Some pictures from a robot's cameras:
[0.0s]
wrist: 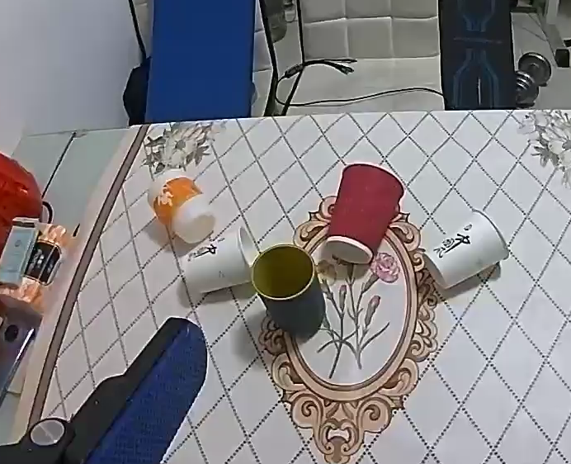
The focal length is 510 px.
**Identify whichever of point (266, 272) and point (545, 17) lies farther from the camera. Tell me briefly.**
Probably point (545, 17).

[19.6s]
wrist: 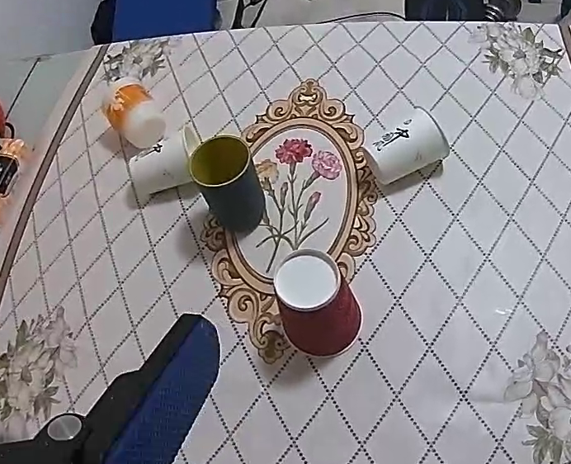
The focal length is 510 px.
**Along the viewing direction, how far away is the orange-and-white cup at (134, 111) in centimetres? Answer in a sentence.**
It's about 68.3 cm away.

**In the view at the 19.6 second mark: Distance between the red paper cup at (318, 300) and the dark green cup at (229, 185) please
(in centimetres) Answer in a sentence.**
That's roughly 16.7 cm.

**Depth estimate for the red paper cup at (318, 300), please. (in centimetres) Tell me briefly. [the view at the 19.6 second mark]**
Roughly 44.9 cm from the viewpoint.

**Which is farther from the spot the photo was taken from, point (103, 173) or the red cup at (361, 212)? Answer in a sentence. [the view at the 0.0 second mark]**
Point (103, 173) sits farther back.

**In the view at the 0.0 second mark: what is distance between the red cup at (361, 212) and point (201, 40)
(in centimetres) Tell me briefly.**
Looks like 87.5 cm.

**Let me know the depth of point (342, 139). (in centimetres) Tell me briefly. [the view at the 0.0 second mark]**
About 80.0 cm from the camera.

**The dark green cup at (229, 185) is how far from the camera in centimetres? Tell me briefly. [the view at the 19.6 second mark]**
Roughly 53.9 cm.

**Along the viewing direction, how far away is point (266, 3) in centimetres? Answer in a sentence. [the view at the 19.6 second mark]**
Its depth is about 136.7 cm.

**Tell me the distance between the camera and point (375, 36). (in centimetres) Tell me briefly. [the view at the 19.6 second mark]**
76.7 cm or so.

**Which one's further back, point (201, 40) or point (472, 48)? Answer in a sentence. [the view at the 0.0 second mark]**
Point (472, 48), it's more distant.

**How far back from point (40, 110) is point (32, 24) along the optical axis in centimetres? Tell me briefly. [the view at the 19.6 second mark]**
25.1 cm behind.

